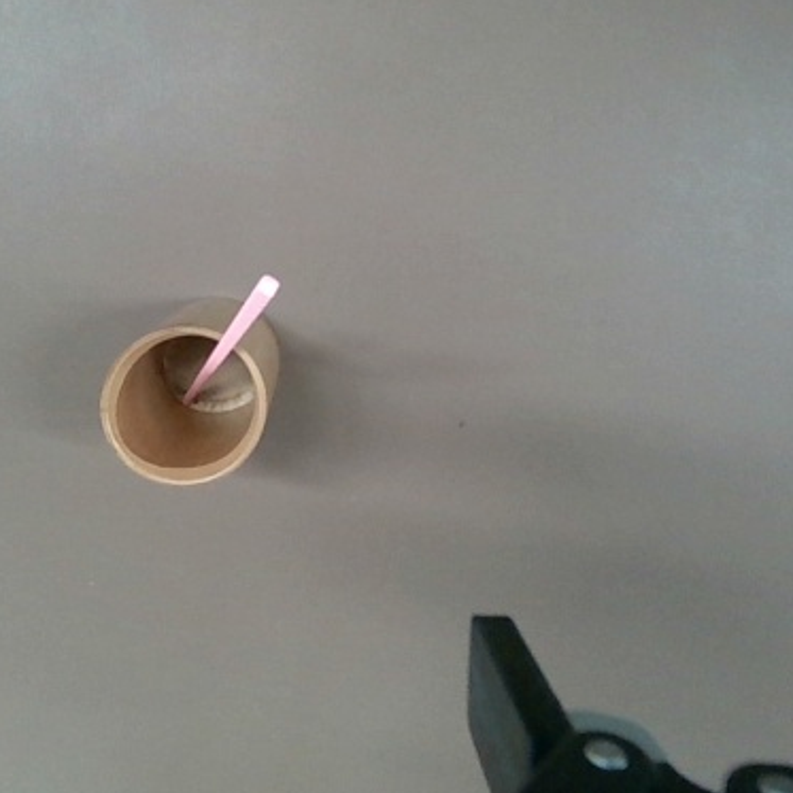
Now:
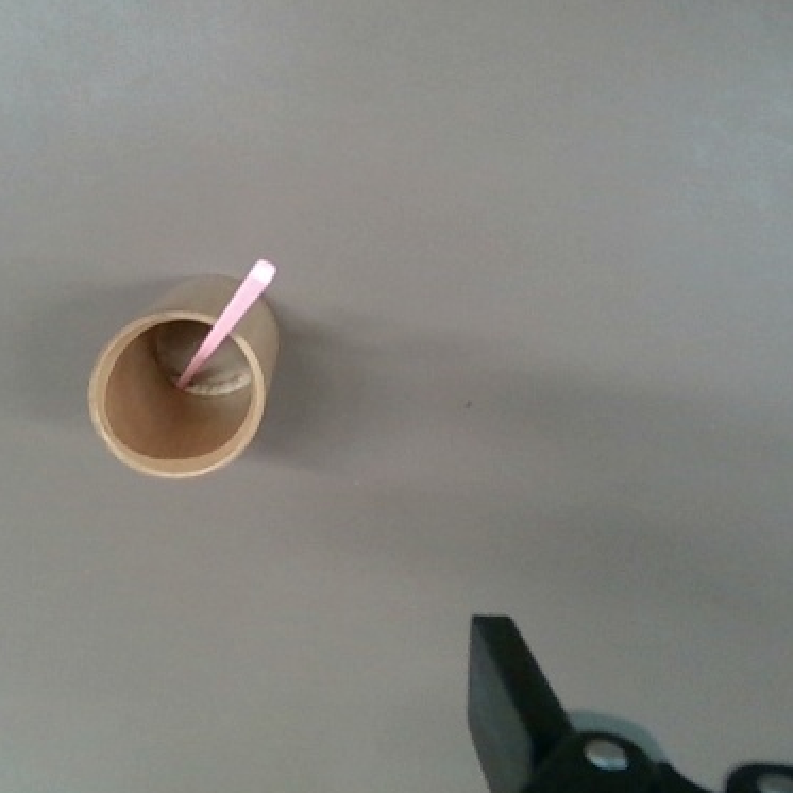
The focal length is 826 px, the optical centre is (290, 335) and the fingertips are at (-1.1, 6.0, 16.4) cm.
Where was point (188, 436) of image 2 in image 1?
[192, 447]
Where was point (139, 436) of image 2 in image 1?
[146, 446]
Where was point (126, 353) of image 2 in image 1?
[136, 367]
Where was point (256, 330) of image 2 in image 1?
[259, 348]
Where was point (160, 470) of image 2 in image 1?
[165, 478]
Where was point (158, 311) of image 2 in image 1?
[167, 327]
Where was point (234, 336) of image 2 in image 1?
[239, 350]
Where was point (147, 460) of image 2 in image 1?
[154, 468]
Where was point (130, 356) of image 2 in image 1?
[139, 370]
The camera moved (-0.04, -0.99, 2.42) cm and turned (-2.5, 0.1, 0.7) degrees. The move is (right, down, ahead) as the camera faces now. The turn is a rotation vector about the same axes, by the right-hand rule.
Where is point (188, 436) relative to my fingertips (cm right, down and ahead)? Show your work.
Same point in image 1: (192, 447)
Lens distortion: small
Corrected for the turn = (192, 447) rotated by (2.5, -0.1, -0.7) degrees = (192, 412)
Shift in y = 412 − 436 = -24 px
Pixels from centre = 412 − 335 = 77 px
Depth = (focal length × move down − pixels from centre × move ahead) ÷ shift = (826 × (-0.99) − 77 × 2.42) ÷ (-24) = (-817.74 − 186.34) ÷ (-24) = -1004.08 ÷ (-24) = 41.8 cm
Right of the camera = (x − centre x) × depth ÷ focal length = (188 − 290) × 41.8 ÷ 826 = -5.2 cm
Down from the camera = (y − centre y) × depth ÷ focal length = (436 − 335) × 41.8 ÷ 826 = 5.1 cm
Offset = (right, down, depth) − fingertips = (-5.2, 5.1, 41.8) − (-1.1, 6.0, 16.4) = (-4.1, -0.9, 25.4) cm
If I closed now, would that point be between the fingertips? no
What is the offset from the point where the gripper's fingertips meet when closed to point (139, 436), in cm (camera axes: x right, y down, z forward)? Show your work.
Same point in image 1: (146, 446)
Lens distortion: small
Corrected for the turn = (146, 446) rotated by (2.5, -0.1, -0.7) degrees = (146, 411)
Shift in y = 411 − 436 = -25 px
Pixels from centre = 411 − 335 = 76 px
Depth = (focal length × move down − pixels from centre × move ahead) ÷ shift = (826 × (-0.99) − 76 × 2.42) ÷ (-25) = (-817.74 − 183.92) ÷ (-25) = -1001.66 ÷ (-25) = 40.1 cm
Right of the camera = (x − centre x) × depth ÷ focal length = (139 − 290) × 40.1 ÷ 826 = -7.3 cm
Down from the camera = (y − centre y) × depth ÷ focal length = (436 − 335) × 40.1 ÷ 826 = 4.9 cm
Offset = (right, down, depth) − fingertips = (-7.3, 4.9, 40.1) − (-1.1, 6.0, 16.4) = (-6.2, -1.1, 23.7) cm
If I closed now, would that point be between the fingertips? no
